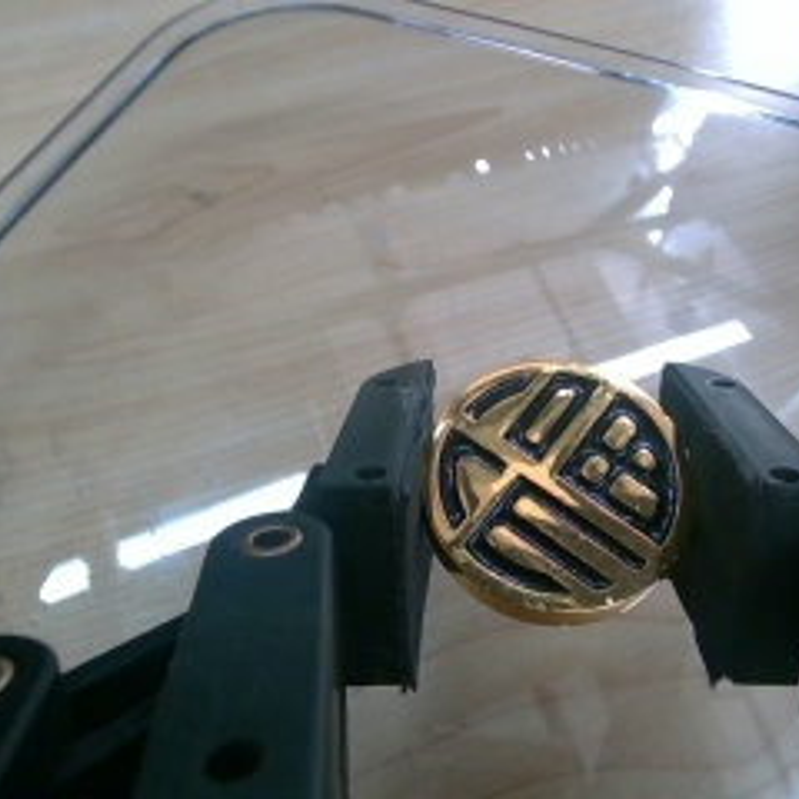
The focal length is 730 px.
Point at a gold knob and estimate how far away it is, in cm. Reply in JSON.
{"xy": [550, 494], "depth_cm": 9.1}
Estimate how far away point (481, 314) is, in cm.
17.7
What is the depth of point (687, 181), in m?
0.21
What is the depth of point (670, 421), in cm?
9.5
